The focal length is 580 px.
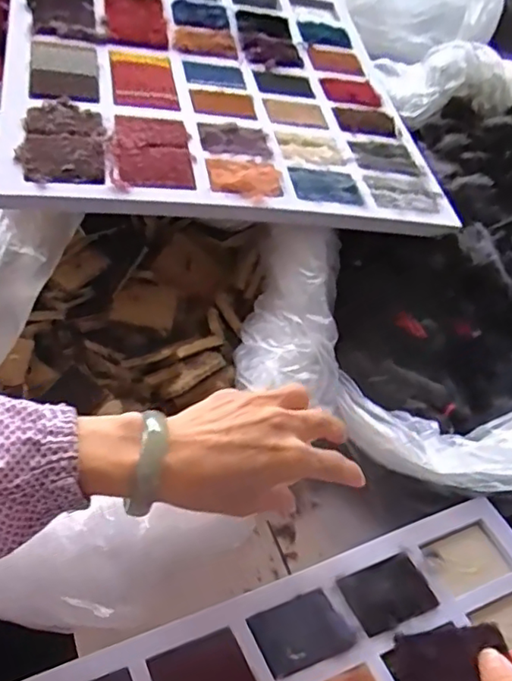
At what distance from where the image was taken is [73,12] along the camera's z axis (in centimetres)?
57.4

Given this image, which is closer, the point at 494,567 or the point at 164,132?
the point at 494,567

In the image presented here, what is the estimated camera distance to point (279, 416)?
0.317 metres

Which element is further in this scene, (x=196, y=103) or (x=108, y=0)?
(x=108, y=0)

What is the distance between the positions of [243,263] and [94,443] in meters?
0.253

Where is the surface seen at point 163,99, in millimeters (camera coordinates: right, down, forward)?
(-79, -193, 509)

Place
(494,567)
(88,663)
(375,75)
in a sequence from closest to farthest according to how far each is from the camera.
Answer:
(88,663)
(494,567)
(375,75)

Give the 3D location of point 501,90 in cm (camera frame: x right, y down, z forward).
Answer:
(23.0, -23.3, 64.3)

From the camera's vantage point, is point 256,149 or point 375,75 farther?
point 375,75

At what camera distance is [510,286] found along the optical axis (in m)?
0.505

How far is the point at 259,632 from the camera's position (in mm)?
327

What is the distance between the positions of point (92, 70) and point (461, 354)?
0.381 m

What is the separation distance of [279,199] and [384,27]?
1.577 feet

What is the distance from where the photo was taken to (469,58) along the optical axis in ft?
2.078

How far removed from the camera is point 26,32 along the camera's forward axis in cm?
53.4

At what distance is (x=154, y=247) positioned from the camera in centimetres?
49.6

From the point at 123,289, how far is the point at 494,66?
0.425 m

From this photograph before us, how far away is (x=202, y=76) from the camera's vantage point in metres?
0.556

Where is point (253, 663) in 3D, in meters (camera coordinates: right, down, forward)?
(-0.001, 0.188, 0.314)

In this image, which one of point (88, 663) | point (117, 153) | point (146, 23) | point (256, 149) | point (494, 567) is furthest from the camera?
point (146, 23)

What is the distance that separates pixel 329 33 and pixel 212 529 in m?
0.549

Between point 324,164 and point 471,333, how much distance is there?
0.178 meters

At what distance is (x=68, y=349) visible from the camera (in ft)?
1.471
